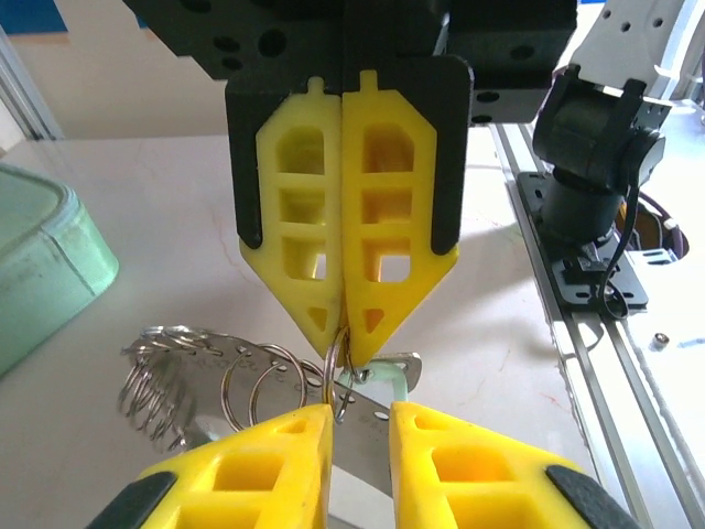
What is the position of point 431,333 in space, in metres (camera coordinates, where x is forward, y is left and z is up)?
(0.348, -0.063, -0.056)

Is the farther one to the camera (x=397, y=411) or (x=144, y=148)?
(x=144, y=148)

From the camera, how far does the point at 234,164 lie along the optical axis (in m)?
0.10

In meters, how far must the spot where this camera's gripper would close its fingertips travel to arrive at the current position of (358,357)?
0.02

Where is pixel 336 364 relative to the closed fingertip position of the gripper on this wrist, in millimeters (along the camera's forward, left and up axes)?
(9, 6, 11)

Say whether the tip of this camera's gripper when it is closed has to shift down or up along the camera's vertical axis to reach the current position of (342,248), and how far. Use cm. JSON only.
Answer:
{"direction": "up", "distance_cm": 3.8}

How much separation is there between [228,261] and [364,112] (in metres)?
0.36

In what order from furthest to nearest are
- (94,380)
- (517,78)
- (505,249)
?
(505,249)
(94,380)
(517,78)

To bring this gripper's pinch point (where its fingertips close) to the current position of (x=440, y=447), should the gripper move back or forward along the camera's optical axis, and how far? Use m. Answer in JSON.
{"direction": "back", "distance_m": 0.022}

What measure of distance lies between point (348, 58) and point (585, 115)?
0.30 meters

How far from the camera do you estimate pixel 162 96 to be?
2.255ft

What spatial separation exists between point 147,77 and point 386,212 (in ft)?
2.35

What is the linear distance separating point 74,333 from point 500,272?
1.247ft

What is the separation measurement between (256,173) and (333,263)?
2.6 centimetres

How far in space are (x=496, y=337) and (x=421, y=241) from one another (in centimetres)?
27.4

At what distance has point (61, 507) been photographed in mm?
271

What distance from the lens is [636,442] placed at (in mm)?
275

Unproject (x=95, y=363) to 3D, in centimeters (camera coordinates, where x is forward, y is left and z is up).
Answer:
(35.0, 21.0, -8.1)

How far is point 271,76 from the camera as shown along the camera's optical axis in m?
0.09

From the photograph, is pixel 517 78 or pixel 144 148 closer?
pixel 517 78

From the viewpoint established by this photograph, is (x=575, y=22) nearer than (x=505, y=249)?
Yes

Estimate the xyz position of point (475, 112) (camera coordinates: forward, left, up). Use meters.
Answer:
(0.135, -0.038, 0.047)

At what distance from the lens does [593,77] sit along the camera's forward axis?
0.31m

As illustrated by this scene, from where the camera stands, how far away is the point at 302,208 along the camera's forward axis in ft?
0.33

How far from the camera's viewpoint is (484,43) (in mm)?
106

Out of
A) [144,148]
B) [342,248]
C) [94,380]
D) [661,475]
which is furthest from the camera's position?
[144,148]

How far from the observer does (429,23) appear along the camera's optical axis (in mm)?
82
